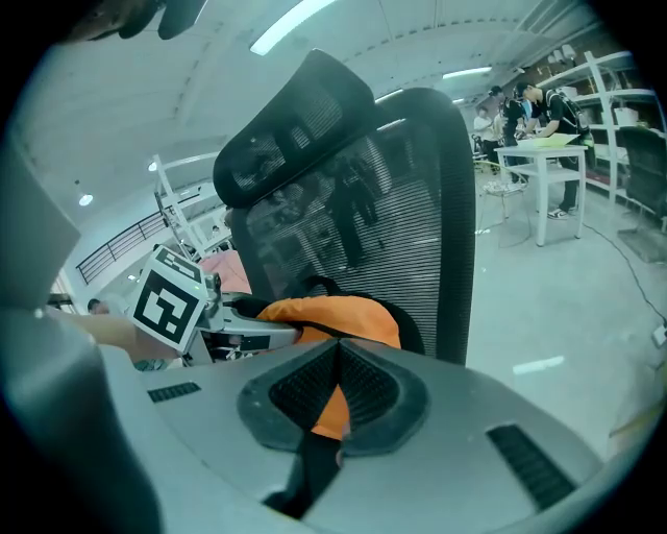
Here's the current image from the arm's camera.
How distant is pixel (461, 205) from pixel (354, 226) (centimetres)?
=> 15.1cm
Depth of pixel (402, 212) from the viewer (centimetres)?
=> 20.1cm
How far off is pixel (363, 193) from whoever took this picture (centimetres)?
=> 22.2cm
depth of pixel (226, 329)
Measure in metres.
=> 0.144m
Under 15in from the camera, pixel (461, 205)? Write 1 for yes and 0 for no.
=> 1
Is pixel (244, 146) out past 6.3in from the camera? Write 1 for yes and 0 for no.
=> 1
